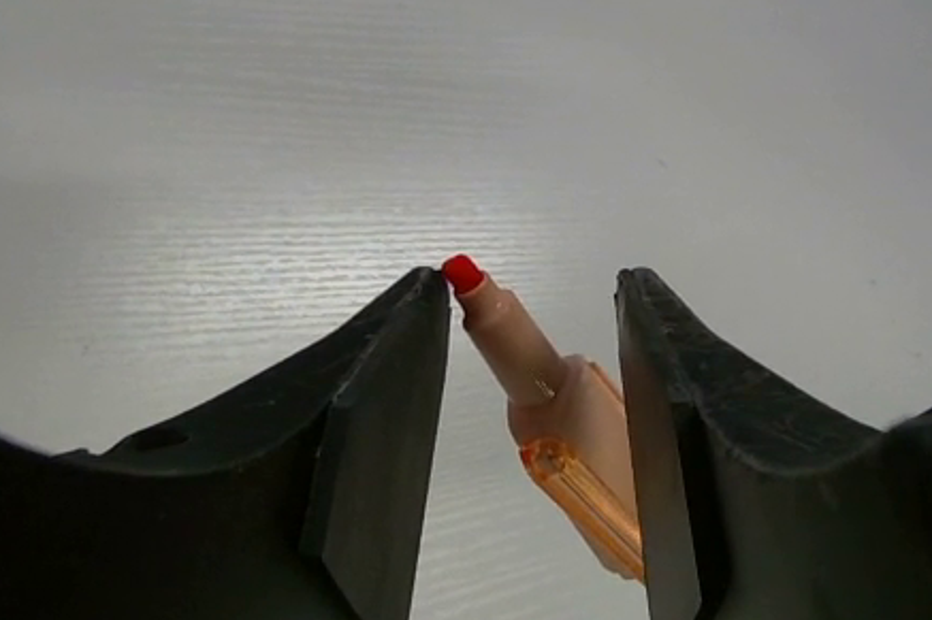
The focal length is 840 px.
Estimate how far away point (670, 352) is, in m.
0.100
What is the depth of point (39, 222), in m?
0.254
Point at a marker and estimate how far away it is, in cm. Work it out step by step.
Pixel: (568, 422)
Edges: (512, 292), (635, 578)
Apparent size = √((635 - 512)² + (578 - 292)²) = 311 px
Actual size ≈ 5.9 cm
Depth = focal length × actual size / apparent size = 840 × 5.9 / 311 = 15.9 cm
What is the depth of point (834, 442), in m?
0.071
